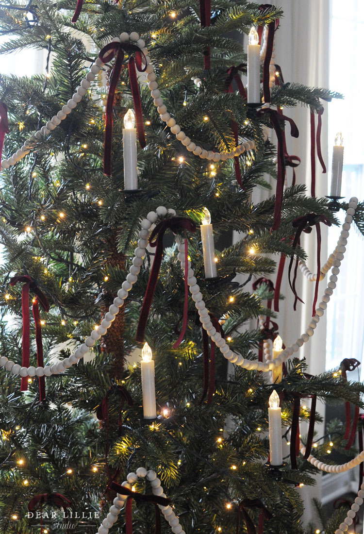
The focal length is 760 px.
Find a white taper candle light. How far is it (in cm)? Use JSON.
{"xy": [129, 152], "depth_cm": 100.6}
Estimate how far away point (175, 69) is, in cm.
115.5
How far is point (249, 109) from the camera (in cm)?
111.9
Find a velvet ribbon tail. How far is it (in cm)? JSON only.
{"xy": [111, 102], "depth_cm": 101.4}
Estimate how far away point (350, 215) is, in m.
1.21
